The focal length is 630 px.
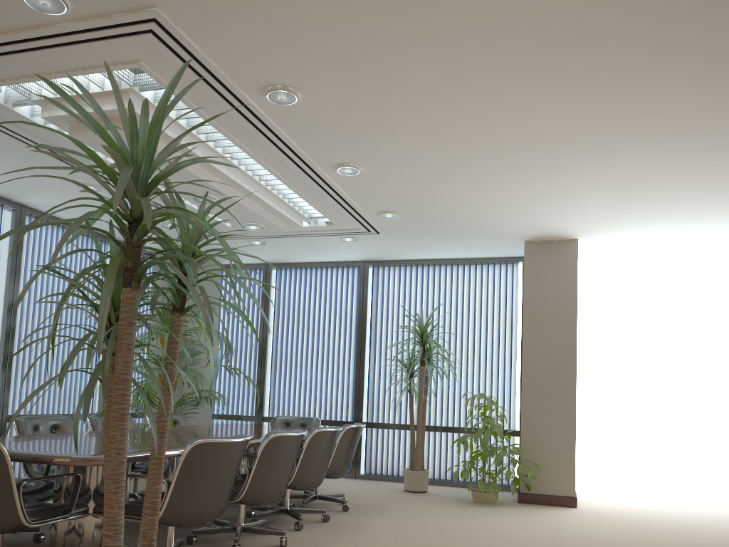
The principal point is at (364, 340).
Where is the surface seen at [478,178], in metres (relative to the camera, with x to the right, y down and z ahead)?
(0.98, -1.39, 5.40)

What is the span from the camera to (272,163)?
5246 millimetres

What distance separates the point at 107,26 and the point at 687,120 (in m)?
3.61

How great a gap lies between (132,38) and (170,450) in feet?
7.97

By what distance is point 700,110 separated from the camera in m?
4.01

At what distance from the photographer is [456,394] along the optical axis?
8441mm

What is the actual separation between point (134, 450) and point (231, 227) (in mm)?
4020

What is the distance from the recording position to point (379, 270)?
894 cm

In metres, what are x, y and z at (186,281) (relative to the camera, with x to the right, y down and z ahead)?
(-0.44, -0.14, 1.55)

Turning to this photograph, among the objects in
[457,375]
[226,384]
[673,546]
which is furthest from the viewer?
[226,384]

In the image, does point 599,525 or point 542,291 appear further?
point 542,291

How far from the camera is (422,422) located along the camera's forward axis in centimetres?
785

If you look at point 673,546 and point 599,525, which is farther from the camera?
point 599,525

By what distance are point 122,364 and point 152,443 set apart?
30 centimetres

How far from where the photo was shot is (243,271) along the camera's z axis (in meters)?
9.56

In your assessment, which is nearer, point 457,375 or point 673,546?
point 673,546

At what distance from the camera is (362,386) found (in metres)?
8.72

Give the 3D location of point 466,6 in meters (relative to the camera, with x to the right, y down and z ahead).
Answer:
(0.50, -1.62, 3.05)

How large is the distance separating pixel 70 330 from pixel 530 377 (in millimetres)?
5550

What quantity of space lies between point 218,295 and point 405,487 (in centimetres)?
406

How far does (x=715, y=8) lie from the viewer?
117 inches

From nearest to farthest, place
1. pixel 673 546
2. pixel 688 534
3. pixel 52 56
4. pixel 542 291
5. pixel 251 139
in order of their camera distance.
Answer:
pixel 52 56, pixel 251 139, pixel 673 546, pixel 688 534, pixel 542 291

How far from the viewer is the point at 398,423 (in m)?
8.62
